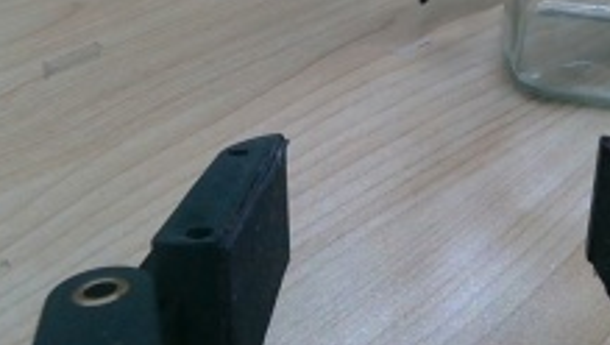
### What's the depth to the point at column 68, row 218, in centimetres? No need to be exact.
17 centimetres.

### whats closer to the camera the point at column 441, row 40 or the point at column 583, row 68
The point at column 583, row 68.

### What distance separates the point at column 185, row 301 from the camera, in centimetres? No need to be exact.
7 centimetres.

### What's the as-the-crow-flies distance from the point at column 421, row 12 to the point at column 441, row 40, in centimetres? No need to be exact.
2 centimetres.

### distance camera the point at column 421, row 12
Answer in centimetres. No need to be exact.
24 centimetres.

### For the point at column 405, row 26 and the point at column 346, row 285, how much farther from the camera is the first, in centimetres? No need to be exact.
8 centimetres.

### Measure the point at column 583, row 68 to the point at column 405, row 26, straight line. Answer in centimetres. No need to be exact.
8 centimetres.

